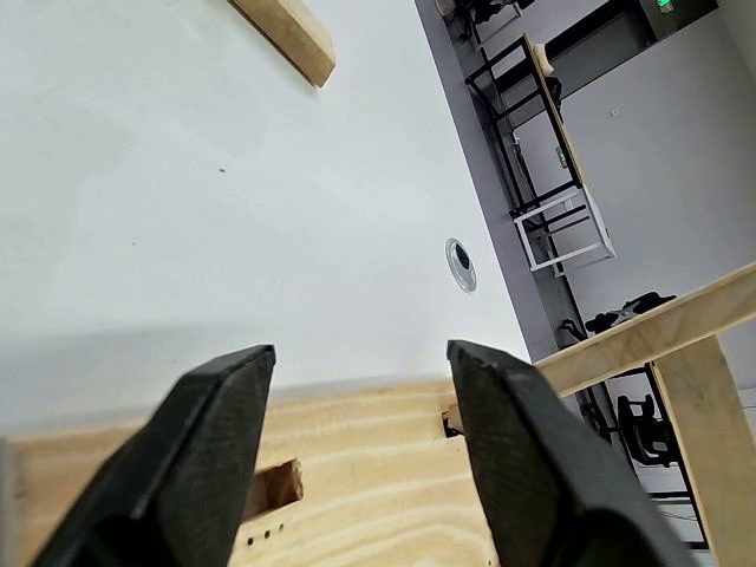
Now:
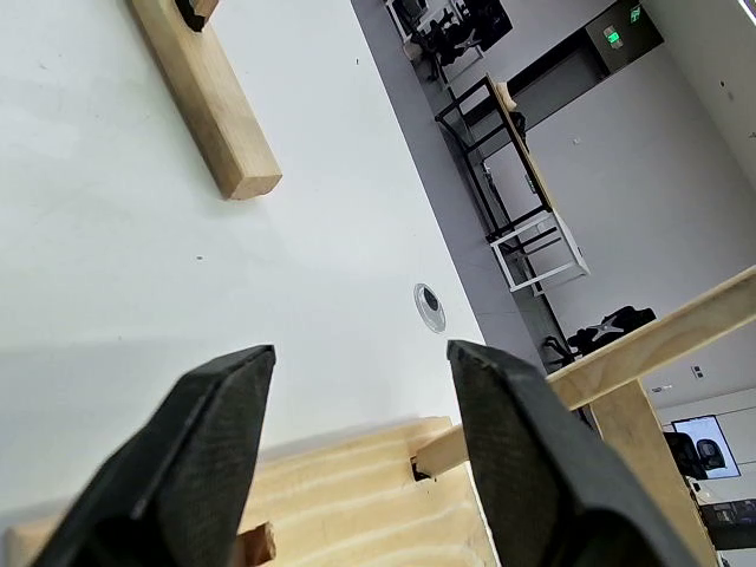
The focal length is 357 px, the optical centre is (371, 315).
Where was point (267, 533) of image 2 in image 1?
[294, 471]
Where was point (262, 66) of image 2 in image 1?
out of view
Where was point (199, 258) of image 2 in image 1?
[222, 170]
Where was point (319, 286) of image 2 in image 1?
[350, 226]
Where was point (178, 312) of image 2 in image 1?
[201, 231]
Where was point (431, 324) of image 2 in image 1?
[462, 282]
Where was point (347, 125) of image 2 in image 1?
[383, 59]
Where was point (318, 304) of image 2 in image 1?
[348, 245]
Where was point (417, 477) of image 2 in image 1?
[448, 433]
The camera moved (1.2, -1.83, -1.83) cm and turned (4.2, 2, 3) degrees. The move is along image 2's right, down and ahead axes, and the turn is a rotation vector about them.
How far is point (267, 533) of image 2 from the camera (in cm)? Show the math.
Same point in image 1: (294, 471)
Lens distortion: small
Corrected for the turn = (294, 471) rotated by (-4.2, -2, -3) degrees = (287, 509)
Parallax in y = 509 - 533 = -24 px
Pixels from centre = 509 - 315 = 194 px
Depth = (focal length * move down - pixels from centre * move ahead) / parallax = (357 * (-1.83) - 194 * (-1.83)) / (-24) = (-653.31 - (-355.02)) / (-24) = -298.29 / (-24) = 12.4 cm
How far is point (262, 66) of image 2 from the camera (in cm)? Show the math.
Same point in image 1: out of view, so can't triangulate
Depth by eye ~ 29.8 cm
